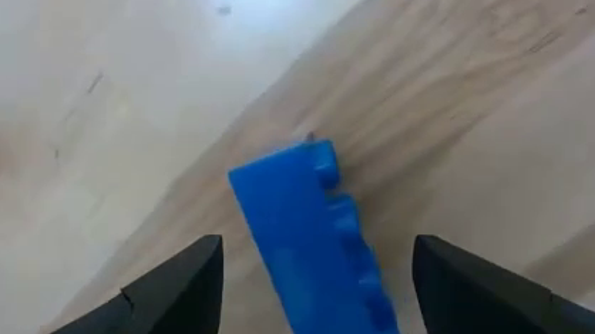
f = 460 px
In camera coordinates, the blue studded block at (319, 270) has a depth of 10.1 centimeters.
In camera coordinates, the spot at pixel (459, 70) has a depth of 12.4 centimeters.
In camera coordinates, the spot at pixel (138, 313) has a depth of 6.5 centimeters.
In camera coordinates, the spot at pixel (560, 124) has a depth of 12.6 centimeters.
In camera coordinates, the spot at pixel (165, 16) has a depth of 12.3 centimeters.
